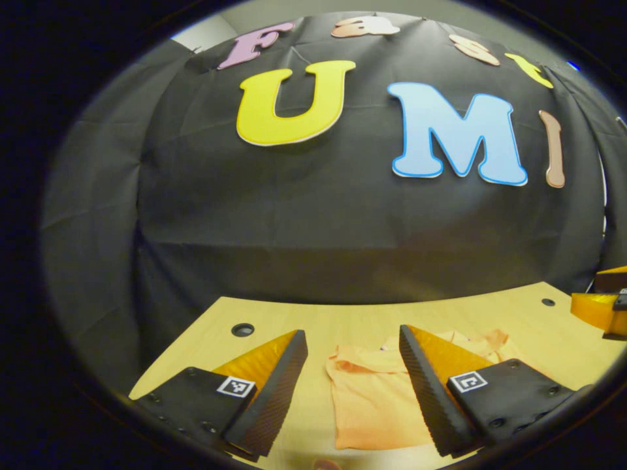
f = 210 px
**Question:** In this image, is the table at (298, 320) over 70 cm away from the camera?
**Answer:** Nope.

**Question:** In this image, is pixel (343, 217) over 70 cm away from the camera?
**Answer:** Nope.

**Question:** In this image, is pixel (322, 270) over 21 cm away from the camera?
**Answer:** Yep.

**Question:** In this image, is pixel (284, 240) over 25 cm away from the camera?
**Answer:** Yep.

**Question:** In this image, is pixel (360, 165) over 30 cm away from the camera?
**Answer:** Yep.

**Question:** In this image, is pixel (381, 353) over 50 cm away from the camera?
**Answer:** Nope.

